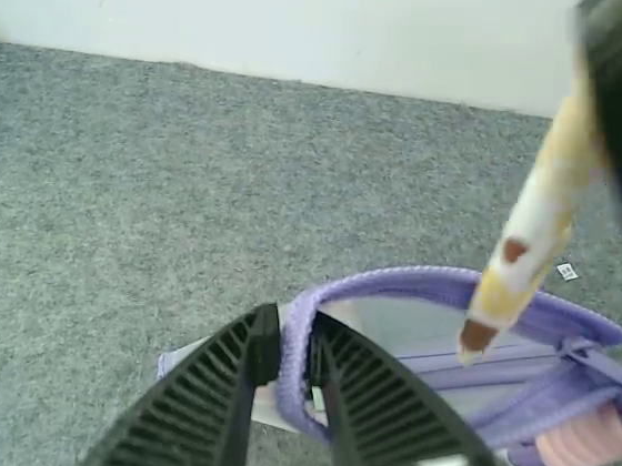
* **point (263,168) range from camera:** 0.35 m
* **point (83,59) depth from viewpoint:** 0.37 m
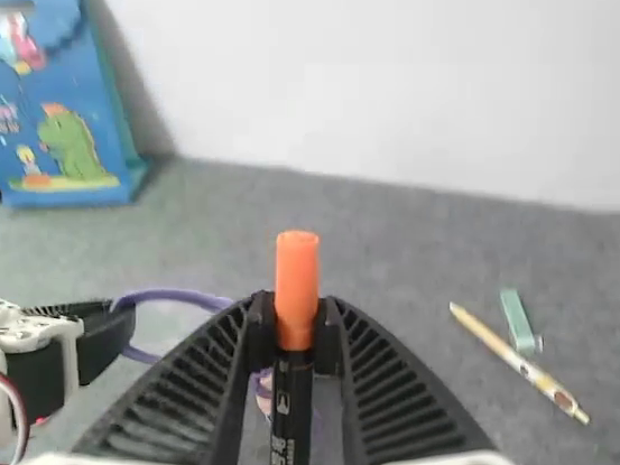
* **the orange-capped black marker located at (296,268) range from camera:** 0.12 m
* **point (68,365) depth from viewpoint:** 0.27 m
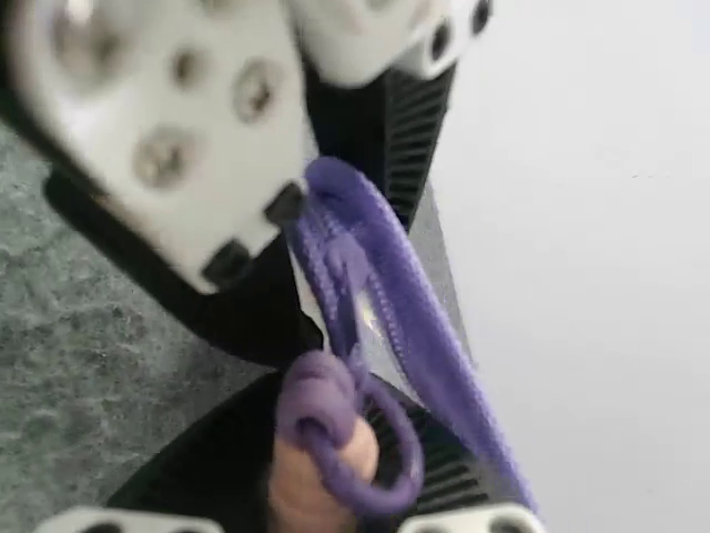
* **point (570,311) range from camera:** 0.45 m
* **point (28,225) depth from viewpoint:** 0.19 m
